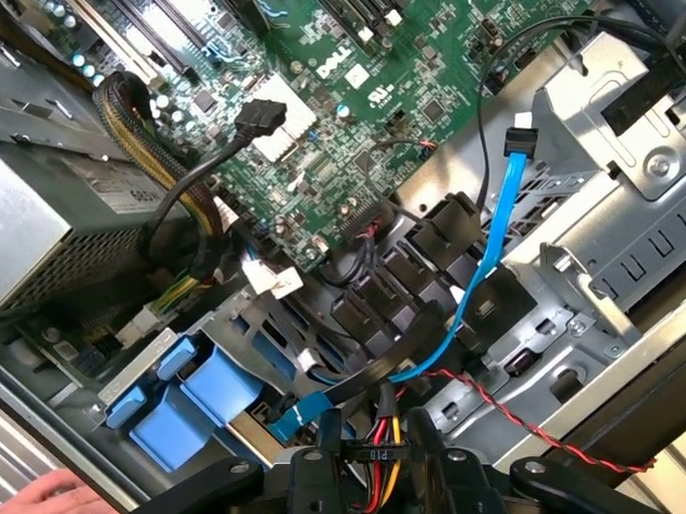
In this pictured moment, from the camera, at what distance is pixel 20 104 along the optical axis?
20.3 cm

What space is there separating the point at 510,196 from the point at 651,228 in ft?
0.300

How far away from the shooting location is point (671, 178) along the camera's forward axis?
22.4 cm

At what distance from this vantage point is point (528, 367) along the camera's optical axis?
22.3cm

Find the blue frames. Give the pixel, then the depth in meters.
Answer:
(203,398), 0.181 meters

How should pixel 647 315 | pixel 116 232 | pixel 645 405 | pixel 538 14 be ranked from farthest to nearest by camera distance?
pixel 538 14
pixel 647 315
pixel 116 232
pixel 645 405

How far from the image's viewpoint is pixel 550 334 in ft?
0.746

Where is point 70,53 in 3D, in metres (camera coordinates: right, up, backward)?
(-0.187, 0.139, -0.290)

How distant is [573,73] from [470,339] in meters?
0.147

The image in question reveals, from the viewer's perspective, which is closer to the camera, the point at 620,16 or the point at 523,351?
the point at 523,351

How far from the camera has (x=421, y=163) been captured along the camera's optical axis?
305 millimetres

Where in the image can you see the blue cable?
(489,255)

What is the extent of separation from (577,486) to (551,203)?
0.609ft

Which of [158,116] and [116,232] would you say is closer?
[116,232]

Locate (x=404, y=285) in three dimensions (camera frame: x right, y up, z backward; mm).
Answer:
(34, -16, -238)

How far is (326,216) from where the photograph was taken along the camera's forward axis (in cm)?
30.9

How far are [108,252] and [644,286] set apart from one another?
0.284 meters

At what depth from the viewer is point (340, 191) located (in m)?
0.306

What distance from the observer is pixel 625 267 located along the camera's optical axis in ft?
0.756
